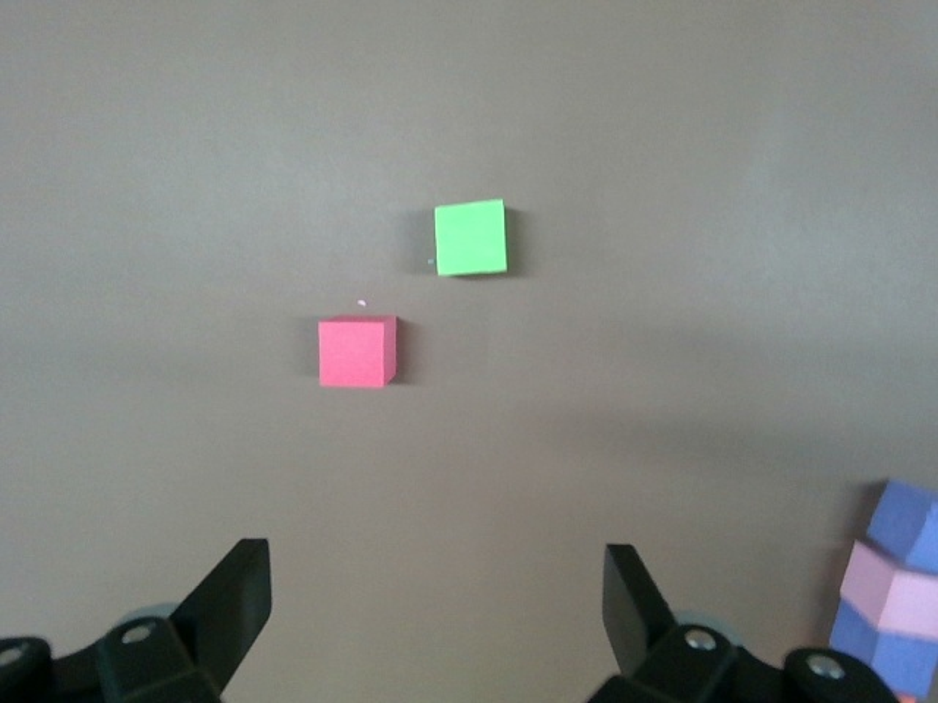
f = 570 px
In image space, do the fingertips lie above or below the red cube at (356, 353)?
below
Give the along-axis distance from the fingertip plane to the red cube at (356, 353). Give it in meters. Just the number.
0.368
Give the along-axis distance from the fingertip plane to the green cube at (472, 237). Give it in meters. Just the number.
0.351
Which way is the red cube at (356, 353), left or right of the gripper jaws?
left
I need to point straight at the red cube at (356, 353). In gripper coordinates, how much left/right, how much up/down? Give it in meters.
0.099 left, then 0.034 up
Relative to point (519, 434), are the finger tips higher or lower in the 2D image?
lower
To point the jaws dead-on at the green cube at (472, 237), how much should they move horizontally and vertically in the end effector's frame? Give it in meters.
0.009 right, then 0.138 up
